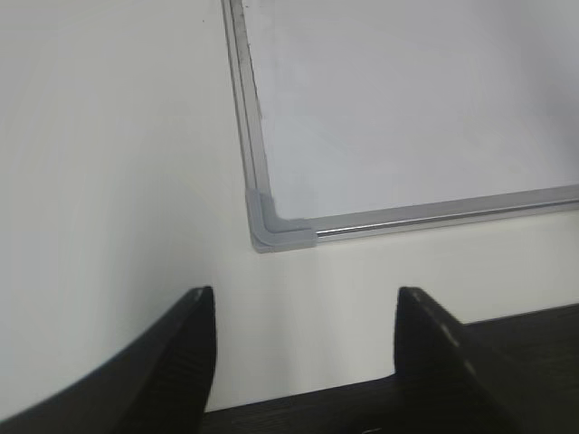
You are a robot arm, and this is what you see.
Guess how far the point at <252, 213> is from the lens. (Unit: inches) Roughly 13.3 in from the viewpoint.
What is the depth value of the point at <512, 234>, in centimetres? Estimated at 34.2 cm.
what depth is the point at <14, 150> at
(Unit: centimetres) Looks like 36.2 cm.
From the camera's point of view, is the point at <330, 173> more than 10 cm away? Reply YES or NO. YES
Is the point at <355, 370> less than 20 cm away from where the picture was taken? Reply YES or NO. NO
